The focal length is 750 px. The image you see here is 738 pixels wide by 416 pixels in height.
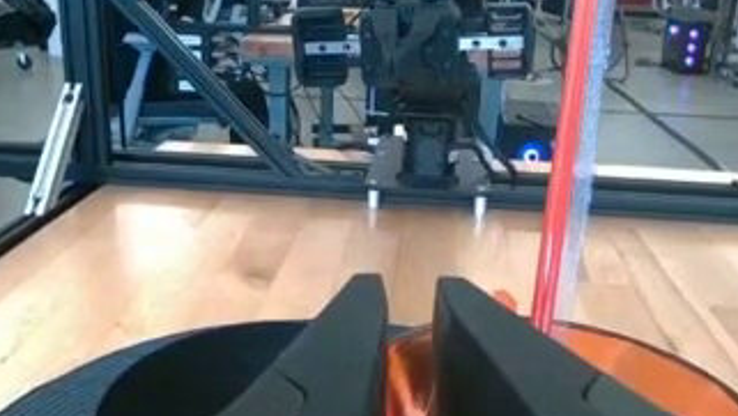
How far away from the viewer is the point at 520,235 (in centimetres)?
69.2

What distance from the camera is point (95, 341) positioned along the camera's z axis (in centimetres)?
48.2

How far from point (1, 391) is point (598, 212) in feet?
1.809

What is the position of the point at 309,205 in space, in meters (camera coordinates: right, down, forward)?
(-0.060, -0.003, 0.738)

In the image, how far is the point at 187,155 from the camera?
807 millimetres

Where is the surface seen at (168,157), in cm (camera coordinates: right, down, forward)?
(-21.8, -5.5, 80.2)

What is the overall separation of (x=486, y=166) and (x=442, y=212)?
73 mm

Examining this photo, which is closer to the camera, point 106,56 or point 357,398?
point 357,398

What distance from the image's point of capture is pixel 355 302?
9.5 centimetres

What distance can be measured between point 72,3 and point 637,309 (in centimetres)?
58.6

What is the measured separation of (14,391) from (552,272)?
0.311m

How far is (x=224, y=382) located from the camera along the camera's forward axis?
0.376 m

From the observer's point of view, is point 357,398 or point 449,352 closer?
point 357,398

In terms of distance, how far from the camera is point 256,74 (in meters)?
1.995

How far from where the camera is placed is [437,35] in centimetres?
58.5

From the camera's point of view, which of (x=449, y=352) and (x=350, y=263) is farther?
(x=350, y=263)

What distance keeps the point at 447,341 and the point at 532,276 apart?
523 millimetres

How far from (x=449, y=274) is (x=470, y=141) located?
8.20 inches

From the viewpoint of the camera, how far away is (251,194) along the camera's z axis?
0.761 meters

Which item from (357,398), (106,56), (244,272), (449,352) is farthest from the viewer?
(106,56)

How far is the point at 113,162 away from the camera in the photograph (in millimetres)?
781

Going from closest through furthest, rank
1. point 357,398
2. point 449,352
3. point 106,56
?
1. point 357,398
2. point 449,352
3. point 106,56

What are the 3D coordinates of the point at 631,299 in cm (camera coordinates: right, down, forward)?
(19.6, 6.9, 56.8)
